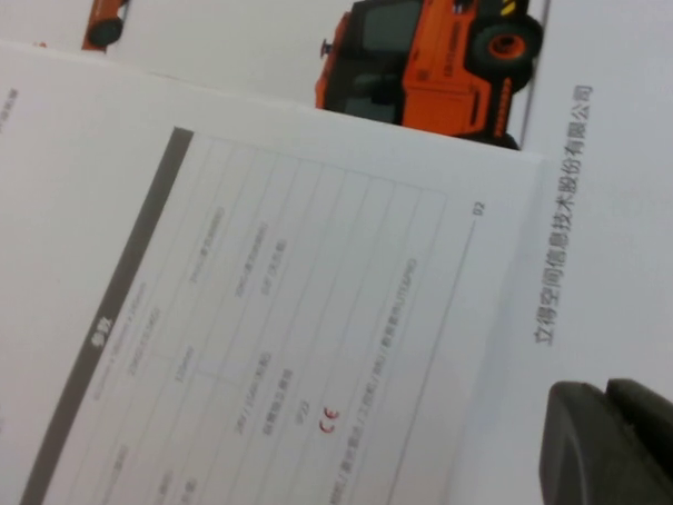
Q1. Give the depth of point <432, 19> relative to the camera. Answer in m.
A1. about 0.207 m

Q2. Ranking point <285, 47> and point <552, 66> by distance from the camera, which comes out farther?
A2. point <285, 47>

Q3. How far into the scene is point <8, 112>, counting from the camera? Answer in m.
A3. about 0.246 m

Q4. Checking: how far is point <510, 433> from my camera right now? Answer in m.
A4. about 0.168 m

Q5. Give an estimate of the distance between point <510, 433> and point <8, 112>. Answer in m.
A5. about 0.204 m

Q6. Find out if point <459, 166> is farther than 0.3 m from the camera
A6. no

